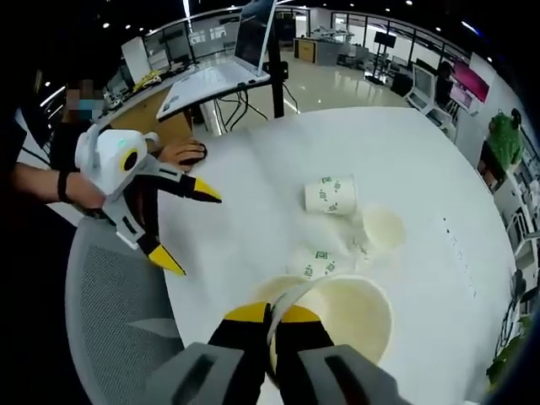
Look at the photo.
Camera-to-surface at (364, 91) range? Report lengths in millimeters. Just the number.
2223
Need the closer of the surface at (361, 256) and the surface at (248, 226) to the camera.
surface at (361, 256)
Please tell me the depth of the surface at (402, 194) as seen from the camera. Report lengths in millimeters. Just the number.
323
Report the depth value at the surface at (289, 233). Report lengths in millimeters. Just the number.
294
